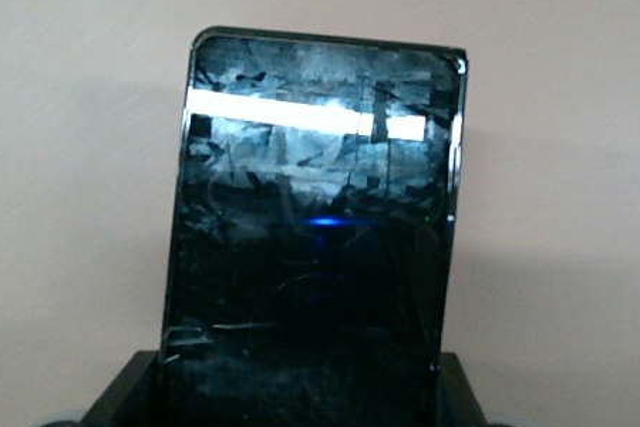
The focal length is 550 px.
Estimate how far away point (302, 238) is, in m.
0.141
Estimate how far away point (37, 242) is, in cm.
20.7
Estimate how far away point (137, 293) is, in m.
0.210
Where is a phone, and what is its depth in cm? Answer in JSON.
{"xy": [319, 165], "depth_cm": 14.2}
